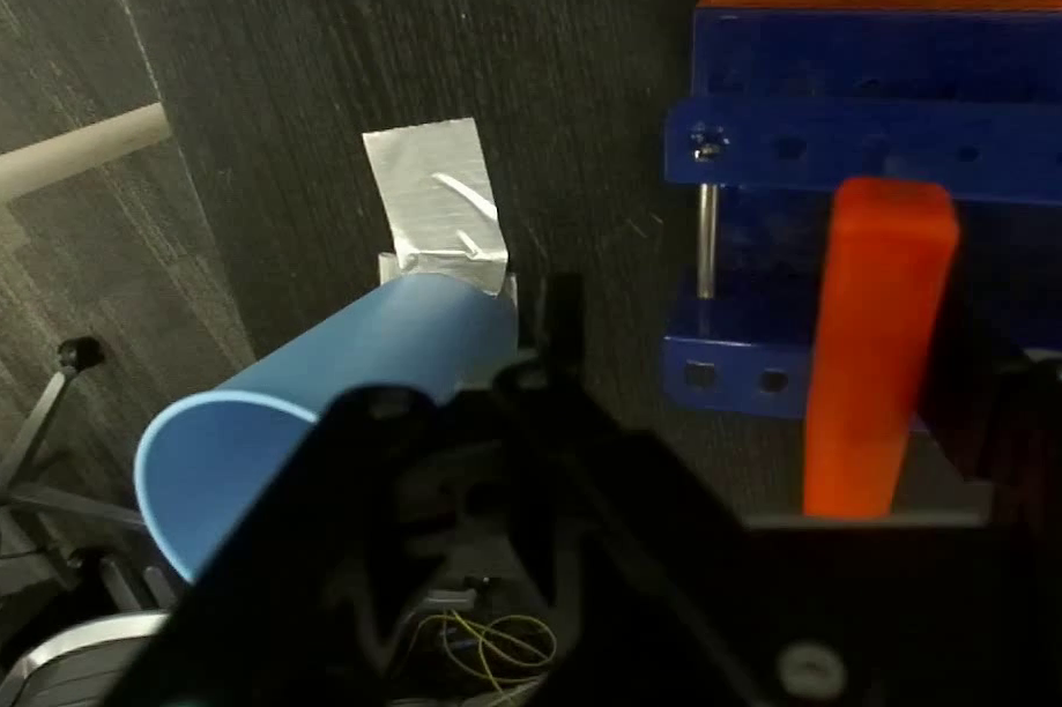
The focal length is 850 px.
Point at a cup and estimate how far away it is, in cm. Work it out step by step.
Pixel: (418, 337)
Edges: (144, 519), (484, 289)
Size in the image = √((484 - 144)² + (519 - 289)²) = 410 px
Physical size ≈ 13.8 cm
Distance from the camera = focal length · physical size / size in the image = 850 · 13.8 / 410 = 28.6 cm
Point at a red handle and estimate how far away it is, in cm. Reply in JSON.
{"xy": [879, 337], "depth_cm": 15.4}
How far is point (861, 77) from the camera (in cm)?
23.5
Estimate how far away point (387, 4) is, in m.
0.308
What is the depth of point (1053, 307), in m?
0.282
